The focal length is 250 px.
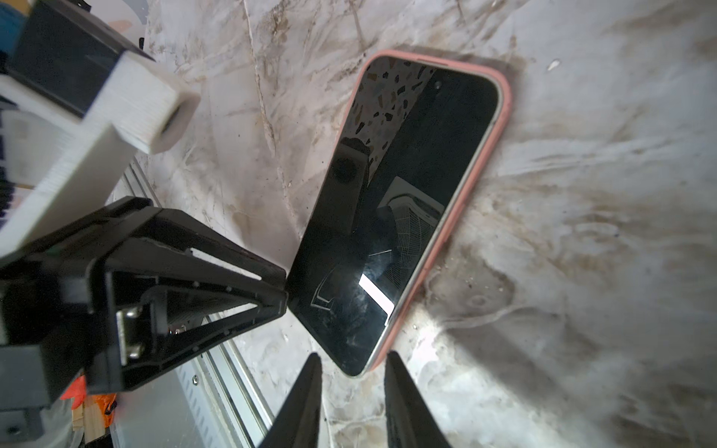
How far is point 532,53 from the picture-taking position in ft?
0.322

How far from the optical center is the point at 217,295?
12.6cm

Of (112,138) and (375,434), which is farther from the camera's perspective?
(375,434)

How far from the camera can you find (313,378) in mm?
79

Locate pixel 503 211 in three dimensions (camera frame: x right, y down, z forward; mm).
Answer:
(63, -4, 105)

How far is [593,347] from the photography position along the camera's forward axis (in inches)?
3.51

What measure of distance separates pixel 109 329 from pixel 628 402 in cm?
19.5

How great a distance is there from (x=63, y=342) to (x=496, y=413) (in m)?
0.179

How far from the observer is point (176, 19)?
0.302 meters

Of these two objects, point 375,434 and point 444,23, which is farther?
point 375,434

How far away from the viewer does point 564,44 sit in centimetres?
9.2

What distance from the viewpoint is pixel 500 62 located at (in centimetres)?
10.4

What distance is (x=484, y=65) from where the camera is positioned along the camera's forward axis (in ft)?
0.354

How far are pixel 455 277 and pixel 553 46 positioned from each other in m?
0.093

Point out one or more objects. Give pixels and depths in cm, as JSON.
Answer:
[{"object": "pink case", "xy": [505, 105], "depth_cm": 9.7}]

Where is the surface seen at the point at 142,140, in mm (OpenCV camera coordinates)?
(-82, -30, 97)

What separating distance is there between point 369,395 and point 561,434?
0.088 m
